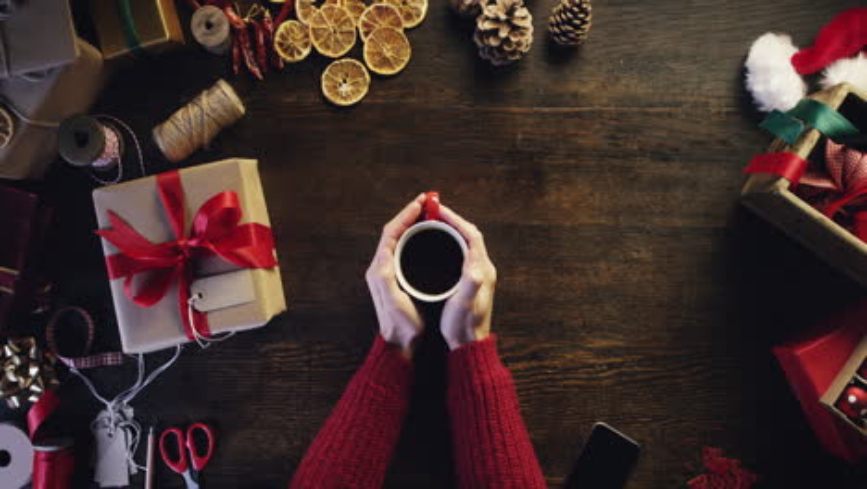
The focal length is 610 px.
Give the true size of the white ceramic mug along its longest axis.
[A] 6 cm
[B] 12 cm
[C] 25 cm
B
How far does the spool of twine located at (199, 121) extend at its longest?
[A] 24 cm
[B] 13 cm
B
width of the white ceramic mug?
[A] 8 cm
[B] 4 cm
[C] 25 cm
[D] 14 cm
A
Could a parallel gripper set to 4 cm close around the spool of twine located at (199, 121)?
[A] No
[B] Yes
A
